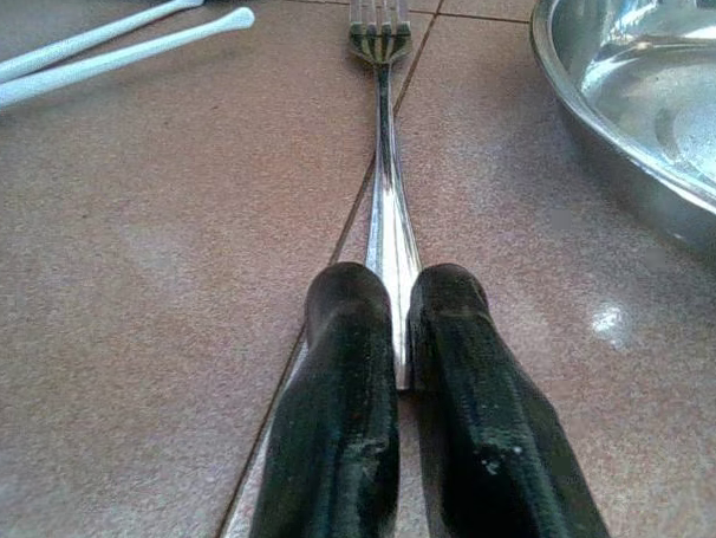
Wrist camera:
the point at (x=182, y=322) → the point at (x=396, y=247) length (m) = 0.056
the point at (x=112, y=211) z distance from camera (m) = 0.139
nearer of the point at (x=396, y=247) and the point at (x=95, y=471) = point at (x=95, y=471)
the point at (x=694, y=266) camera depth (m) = 0.113
